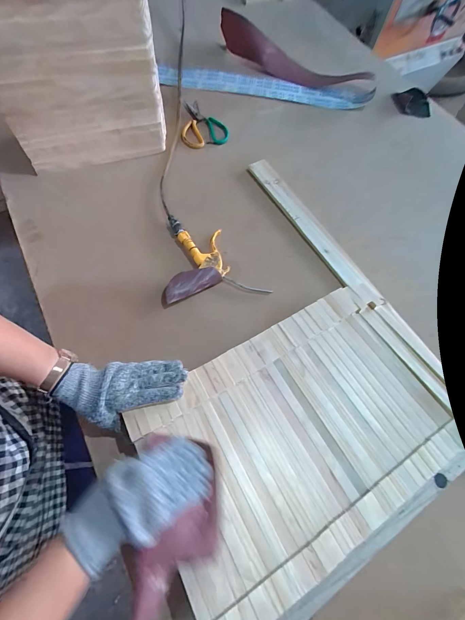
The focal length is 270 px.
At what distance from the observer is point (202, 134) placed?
30.07 inches

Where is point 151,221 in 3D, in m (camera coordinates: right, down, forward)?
(-0.183, -0.200, 0.614)

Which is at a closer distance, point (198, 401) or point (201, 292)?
point (198, 401)

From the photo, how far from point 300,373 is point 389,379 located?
0.488ft

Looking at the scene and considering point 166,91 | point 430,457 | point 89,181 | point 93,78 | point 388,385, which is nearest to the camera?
point 430,457

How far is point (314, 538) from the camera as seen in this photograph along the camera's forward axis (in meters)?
0.340

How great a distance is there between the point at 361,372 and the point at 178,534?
0.352 metres

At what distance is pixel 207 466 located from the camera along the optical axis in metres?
0.375

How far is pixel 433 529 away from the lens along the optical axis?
1.603 ft

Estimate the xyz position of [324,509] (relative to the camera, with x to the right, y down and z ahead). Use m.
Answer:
(0.121, 0.262, 0.357)

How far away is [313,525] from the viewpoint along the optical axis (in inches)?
13.68

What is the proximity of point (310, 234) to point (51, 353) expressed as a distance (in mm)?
558

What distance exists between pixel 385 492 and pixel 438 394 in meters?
0.183

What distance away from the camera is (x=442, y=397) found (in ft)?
1.430

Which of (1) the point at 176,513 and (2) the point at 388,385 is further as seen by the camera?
(2) the point at 388,385

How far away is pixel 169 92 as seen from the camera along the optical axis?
82.3 centimetres

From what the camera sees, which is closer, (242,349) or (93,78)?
(242,349)

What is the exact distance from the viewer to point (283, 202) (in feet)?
2.183

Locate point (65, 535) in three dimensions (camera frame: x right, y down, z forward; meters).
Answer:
(-0.173, 0.233, 0.283)

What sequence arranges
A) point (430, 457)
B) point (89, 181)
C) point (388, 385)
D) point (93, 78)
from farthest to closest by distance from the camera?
point (89, 181) → point (93, 78) → point (388, 385) → point (430, 457)

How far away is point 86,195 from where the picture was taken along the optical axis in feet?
2.002

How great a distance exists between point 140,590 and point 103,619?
3.057ft

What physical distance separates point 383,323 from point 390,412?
0.159m
